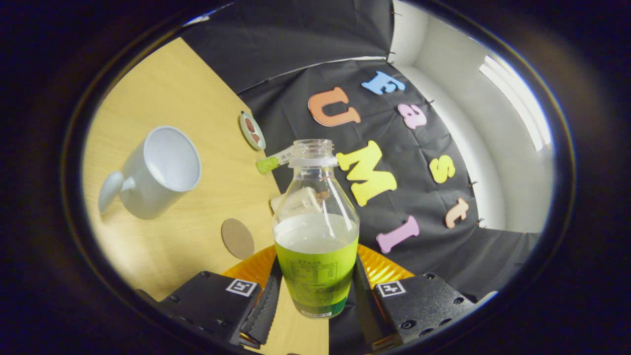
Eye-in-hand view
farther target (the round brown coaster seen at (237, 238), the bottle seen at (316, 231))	The round brown coaster.
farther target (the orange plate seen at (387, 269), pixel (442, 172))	Pixel (442, 172).
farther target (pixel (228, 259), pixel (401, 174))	Pixel (401, 174).
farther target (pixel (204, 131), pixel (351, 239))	Pixel (204, 131).
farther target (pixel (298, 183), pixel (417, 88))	Pixel (417, 88).
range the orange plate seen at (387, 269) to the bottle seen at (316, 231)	0.061 m.
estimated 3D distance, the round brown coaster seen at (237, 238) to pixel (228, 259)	0.076 m.
